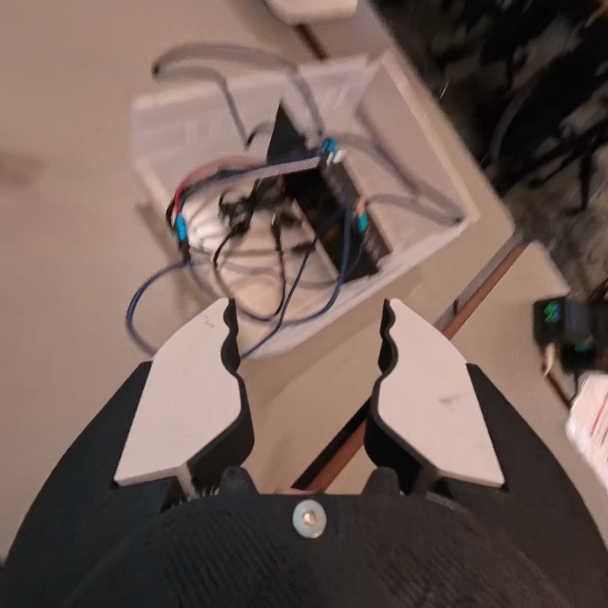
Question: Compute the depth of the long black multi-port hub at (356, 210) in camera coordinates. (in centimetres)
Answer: roughly 29.2 centimetres

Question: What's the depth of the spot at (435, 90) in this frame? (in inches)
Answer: roughly 64.7 inches

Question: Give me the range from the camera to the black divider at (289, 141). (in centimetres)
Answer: roughly 31.2 centimetres

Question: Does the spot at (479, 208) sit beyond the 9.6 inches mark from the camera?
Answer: yes

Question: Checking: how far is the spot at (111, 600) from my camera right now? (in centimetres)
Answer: roughly 4.0 centimetres

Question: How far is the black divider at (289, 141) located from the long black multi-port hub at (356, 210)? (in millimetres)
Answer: roughly 104 millimetres

